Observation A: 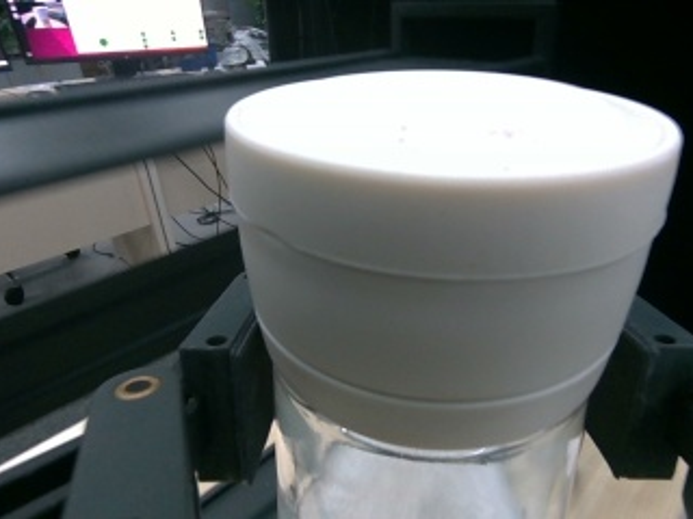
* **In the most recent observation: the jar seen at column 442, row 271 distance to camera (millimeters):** 49
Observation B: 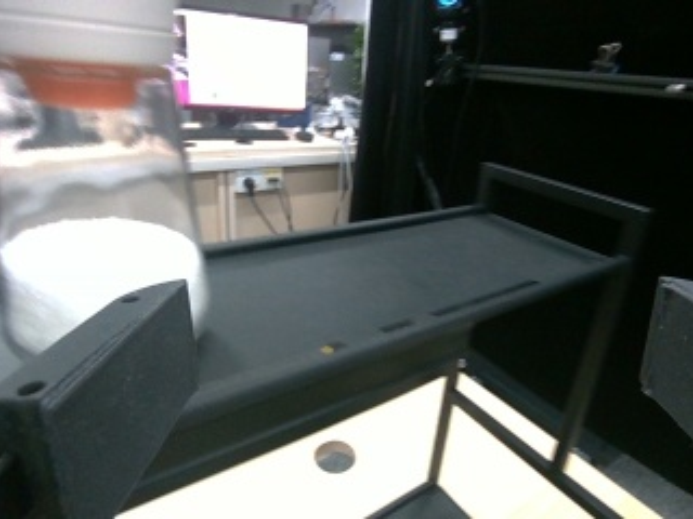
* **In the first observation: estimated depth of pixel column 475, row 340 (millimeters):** 53
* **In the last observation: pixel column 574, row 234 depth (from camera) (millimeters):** 1139
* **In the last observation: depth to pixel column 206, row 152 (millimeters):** 1563
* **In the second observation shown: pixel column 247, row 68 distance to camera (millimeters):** 1849
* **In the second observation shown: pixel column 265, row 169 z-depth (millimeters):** 1607
